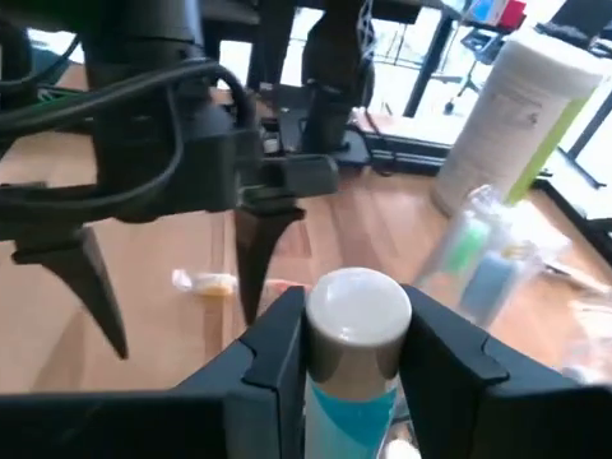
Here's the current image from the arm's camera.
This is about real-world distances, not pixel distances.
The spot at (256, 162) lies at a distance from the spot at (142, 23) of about 3 in.
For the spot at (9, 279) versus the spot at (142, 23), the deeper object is the spot at (9, 279).
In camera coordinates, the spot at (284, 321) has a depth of 3 in.
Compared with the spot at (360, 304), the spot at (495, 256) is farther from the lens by 3 in.
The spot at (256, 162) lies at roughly 6 in from the camera.
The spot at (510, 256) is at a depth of 6 in.
